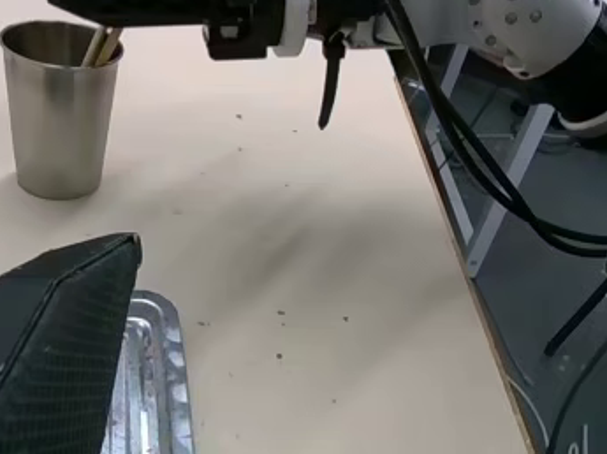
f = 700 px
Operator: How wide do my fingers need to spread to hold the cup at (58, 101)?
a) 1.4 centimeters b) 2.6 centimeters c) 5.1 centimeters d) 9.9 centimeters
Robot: c) 5.1 centimeters
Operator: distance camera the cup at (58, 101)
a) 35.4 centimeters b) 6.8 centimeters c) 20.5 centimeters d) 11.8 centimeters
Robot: a) 35.4 centimeters
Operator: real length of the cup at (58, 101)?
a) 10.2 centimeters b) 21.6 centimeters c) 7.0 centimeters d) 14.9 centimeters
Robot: a) 10.2 centimeters
